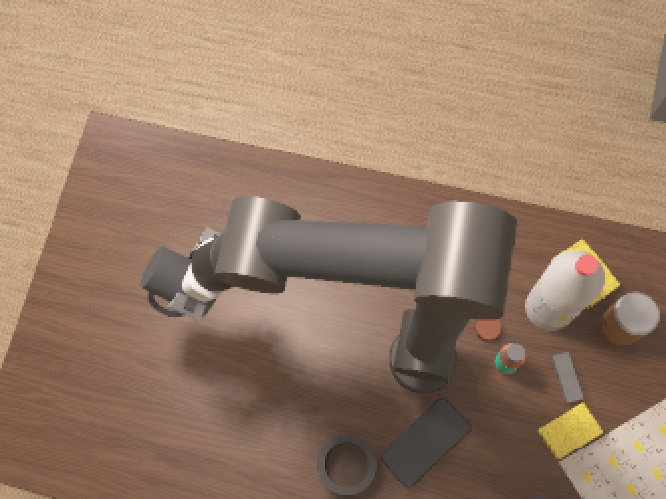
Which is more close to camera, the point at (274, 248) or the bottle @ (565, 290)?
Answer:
point at (274, 248)
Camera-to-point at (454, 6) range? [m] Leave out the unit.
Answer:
2.71
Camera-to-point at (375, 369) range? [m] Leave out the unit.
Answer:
1.60
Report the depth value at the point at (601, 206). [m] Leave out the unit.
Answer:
2.51
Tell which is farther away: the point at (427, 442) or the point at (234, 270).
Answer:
point at (427, 442)
